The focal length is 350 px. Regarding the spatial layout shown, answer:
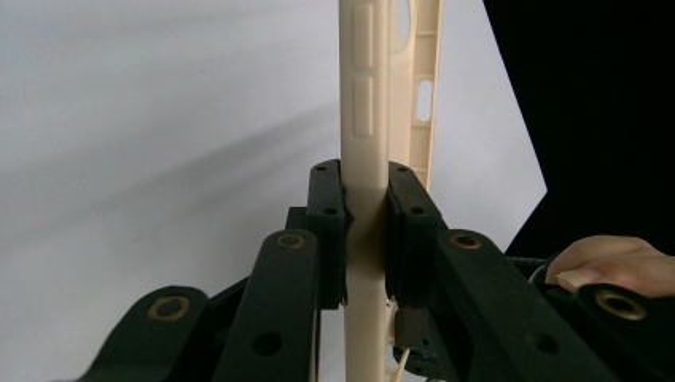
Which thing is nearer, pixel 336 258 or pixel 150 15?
pixel 336 258

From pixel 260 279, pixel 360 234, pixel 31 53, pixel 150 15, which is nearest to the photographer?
pixel 260 279

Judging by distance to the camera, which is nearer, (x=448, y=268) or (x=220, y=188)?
(x=448, y=268)

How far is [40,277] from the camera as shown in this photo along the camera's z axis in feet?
0.422

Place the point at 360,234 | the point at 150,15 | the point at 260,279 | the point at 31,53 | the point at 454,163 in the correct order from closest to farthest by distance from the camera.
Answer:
the point at 260,279, the point at 360,234, the point at 31,53, the point at 150,15, the point at 454,163

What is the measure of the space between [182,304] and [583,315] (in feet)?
0.232

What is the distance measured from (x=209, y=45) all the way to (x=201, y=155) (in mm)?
61

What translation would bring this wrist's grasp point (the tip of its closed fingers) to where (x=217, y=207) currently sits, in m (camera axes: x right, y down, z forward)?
(-0.071, 0.006, 0.065)

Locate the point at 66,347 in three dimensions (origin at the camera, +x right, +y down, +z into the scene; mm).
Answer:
(-104, 60, 131)

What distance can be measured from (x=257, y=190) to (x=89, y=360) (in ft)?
0.338

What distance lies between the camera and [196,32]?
0.180m

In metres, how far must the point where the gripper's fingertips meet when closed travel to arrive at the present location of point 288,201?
0.102

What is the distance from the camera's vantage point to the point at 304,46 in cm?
22.8

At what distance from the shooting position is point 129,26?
0.159 m

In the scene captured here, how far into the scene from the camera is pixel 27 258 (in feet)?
0.416

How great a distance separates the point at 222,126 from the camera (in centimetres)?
18.3

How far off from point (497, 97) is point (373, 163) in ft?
1.299

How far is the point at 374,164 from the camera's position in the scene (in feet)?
0.302

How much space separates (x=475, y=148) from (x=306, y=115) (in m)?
0.224

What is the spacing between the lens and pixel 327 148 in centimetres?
23.0

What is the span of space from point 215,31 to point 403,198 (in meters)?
0.156

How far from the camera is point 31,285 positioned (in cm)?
12.7

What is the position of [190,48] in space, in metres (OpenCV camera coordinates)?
(-0.075, -0.073, 0.177)

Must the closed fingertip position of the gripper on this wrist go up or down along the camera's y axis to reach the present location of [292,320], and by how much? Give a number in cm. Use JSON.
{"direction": "down", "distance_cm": 1.9}

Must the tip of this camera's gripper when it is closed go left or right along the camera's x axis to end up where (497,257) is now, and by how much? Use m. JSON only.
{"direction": "right", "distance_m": 0.023}

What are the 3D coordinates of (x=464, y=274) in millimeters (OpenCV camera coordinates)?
(24, 16, 64)
